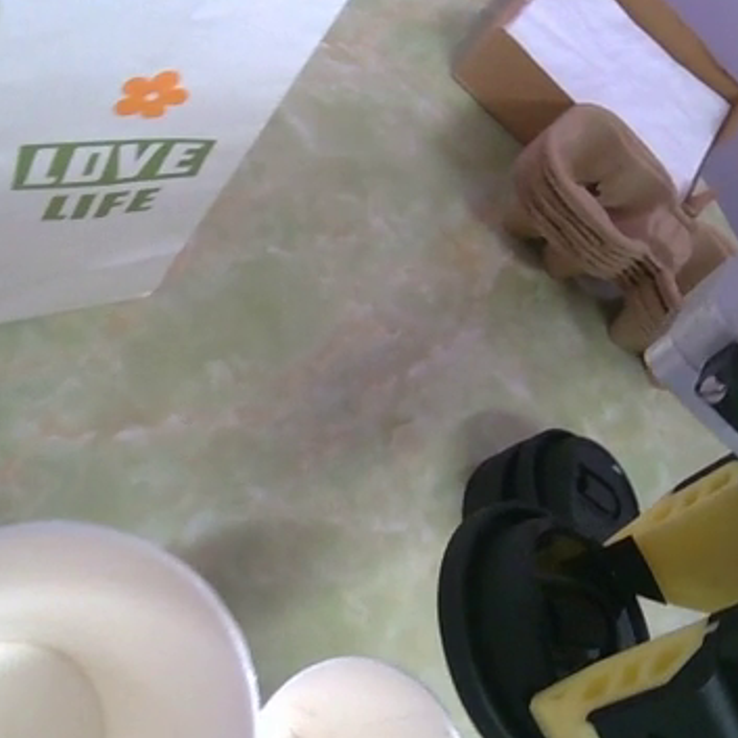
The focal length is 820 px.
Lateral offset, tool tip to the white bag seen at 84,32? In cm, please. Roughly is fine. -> 8 to the left
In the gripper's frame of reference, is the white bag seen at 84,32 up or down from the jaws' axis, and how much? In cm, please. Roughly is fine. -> 4 up
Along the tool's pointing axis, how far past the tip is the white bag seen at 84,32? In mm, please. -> 180
